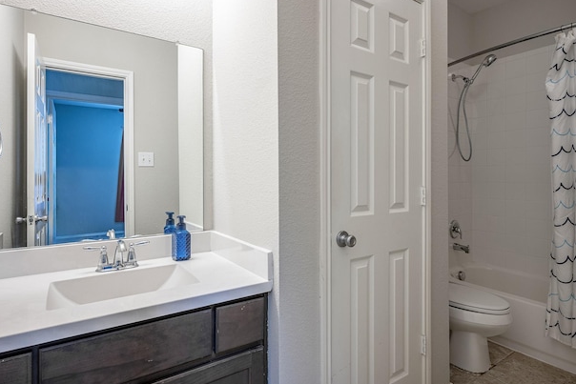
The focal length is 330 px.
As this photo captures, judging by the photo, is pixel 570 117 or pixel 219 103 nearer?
pixel 219 103

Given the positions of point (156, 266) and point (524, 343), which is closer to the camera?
point (156, 266)

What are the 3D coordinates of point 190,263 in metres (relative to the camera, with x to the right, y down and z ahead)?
(-0.42, 0.31, 1.41)

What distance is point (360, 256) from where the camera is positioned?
4.58 feet

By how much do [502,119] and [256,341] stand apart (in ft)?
9.35

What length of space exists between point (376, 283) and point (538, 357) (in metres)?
1.62

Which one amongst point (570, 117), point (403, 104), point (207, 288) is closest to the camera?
point (207, 288)

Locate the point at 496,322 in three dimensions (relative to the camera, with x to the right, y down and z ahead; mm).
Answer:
(1218, 764, 1936)

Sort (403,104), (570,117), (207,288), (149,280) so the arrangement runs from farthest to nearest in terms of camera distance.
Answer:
(570,117) → (403,104) → (149,280) → (207,288)

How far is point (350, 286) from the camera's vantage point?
1371mm

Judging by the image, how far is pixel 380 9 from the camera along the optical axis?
1429 millimetres

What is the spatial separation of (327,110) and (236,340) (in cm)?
89

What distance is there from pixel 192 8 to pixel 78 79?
2.01 feet

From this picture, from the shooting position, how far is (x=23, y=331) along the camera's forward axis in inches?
31.5

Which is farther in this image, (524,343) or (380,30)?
(524,343)

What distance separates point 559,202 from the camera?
6.63ft

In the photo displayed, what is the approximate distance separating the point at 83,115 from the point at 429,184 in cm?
161

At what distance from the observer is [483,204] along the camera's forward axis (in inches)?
118

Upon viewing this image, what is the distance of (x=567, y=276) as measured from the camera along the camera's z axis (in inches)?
77.5

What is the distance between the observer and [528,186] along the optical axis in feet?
8.88

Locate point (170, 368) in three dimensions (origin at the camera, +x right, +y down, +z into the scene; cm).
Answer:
(-36, 53, 100)

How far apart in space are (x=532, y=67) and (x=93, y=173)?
10.5 ft

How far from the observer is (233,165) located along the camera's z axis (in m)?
1.45
